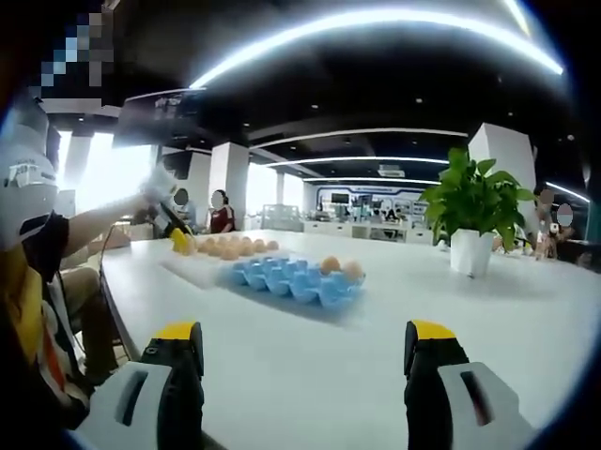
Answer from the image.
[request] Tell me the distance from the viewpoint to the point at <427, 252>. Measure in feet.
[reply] 2.5 ft
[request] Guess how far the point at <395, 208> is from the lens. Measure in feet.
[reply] 17.5 ft
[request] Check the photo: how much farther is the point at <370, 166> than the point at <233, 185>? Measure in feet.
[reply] 2.7 ft
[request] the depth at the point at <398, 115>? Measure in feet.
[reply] 8.8 ft
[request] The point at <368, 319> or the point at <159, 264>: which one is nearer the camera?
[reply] the point at <368, 319>
